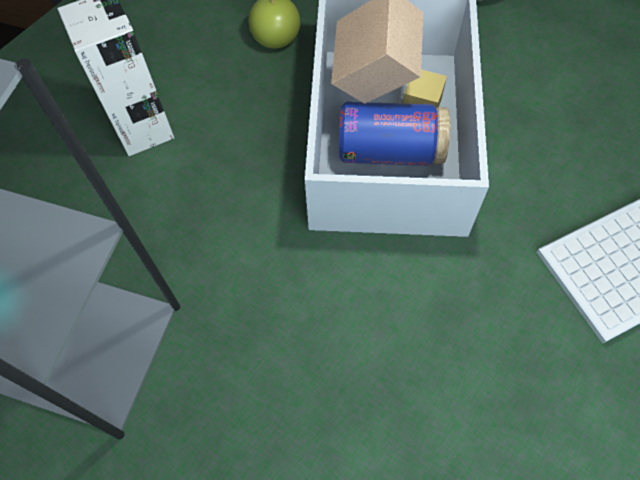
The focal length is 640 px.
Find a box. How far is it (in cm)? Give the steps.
Location: (378, 48)
Opposite edges: (334, 49), (421, 53)
Apparent span = sqrt((421 - 334)^2 + (53 - 49)^2) = 87 px
Real span: about 10.6 cm
Distance = focal length * real span / apparent span = 640 * 10.6 / 87 = 78.0 cm
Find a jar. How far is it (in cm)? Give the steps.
Location: (393, 133)
Opposite edges: (339, 131), (449, 135)
Apparent span = sqrt((449 - 339)^2 + (135 - 131)^2) = 110 px
Real span: about 13.5 cm
Distance = focal length * real span / apparent span = 640 * 13.5 / 110 = 78.5 cm
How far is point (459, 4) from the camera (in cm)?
84.2
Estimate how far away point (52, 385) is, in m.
0.723
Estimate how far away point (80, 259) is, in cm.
56.1
